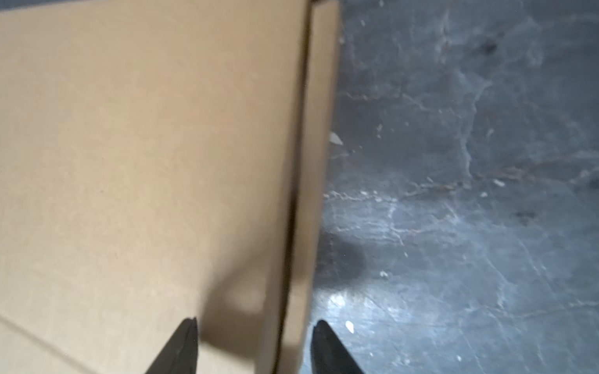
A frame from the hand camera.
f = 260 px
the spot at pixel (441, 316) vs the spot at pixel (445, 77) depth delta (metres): 0.022
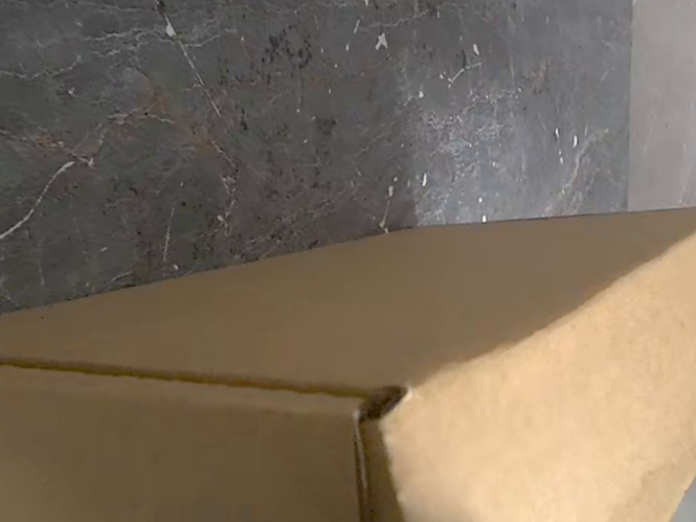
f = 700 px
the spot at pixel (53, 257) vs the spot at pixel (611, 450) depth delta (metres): 0.082
